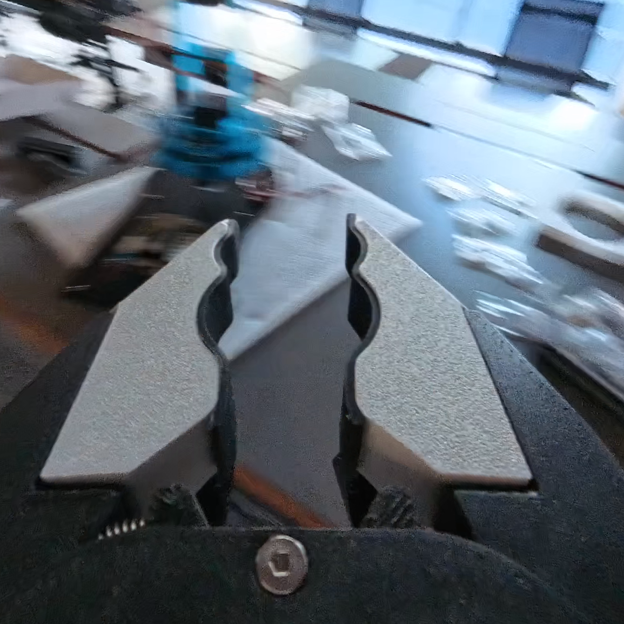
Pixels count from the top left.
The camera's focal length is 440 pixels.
Input: Depth reading at the shiny metal screw at pixel x=281, y=565, in cm? Roughly is fine. Digits only.
Output: 6
Input: Compute the norm of the vector from the shiny metal screw at pixel x=281, y=565 to the dark table at pixel x=281, y=388. Report lengths in cm. Roughly is fine. Digits only.
Output: 28
Input: How far back from the lens is the dark table at pixel x=281, y=388, in cm? Roughly is fine. Digits only.
Output: 34
